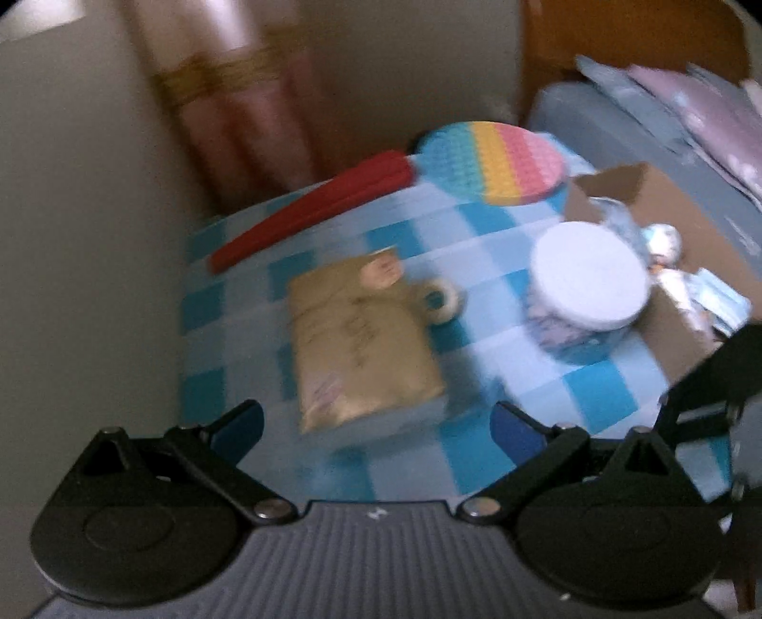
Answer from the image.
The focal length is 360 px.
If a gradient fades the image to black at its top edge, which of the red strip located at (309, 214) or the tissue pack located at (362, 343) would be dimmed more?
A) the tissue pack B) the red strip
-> B
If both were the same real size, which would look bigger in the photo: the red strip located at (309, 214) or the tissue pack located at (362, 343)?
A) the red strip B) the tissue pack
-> B
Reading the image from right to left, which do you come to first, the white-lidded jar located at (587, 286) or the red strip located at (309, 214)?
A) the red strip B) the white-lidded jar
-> B
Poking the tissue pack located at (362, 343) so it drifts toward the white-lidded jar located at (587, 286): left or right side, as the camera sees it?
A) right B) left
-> B
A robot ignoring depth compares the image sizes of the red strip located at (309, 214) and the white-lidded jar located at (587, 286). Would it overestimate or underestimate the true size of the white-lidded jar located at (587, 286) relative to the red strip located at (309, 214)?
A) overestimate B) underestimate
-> A
